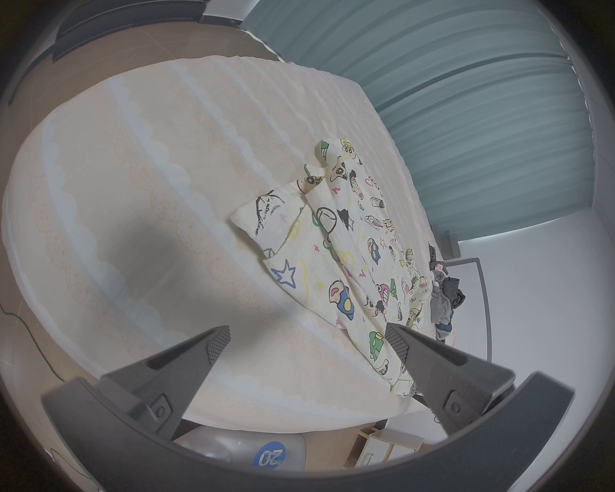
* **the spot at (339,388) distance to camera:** 16.7 cm
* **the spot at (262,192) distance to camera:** 15.5 cm
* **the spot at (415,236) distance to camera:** 66.3 cm
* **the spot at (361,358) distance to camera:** 20.7 cm
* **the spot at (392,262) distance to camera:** 33.8 cm
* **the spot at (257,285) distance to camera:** 12.9 cm
